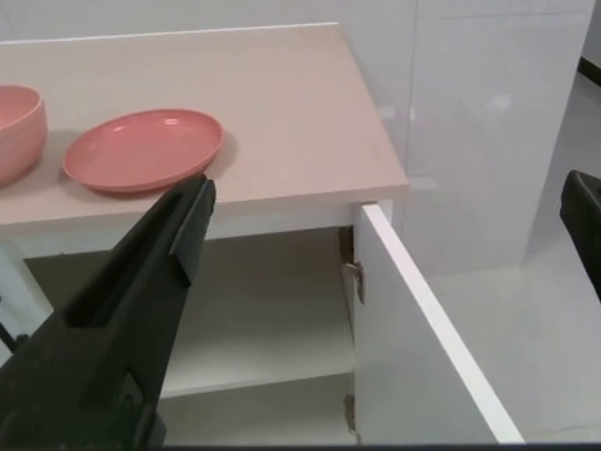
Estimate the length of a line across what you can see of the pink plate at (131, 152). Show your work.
Physical size: about 17.0 cm
Opposite edges: (64, 164), (222, 138)
Size in the image = sqrt((222 - 64)^2 + (164 - 138)^2) = 160 px
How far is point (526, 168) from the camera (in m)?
1.292
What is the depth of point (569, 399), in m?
1.066
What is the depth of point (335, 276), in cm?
85.1
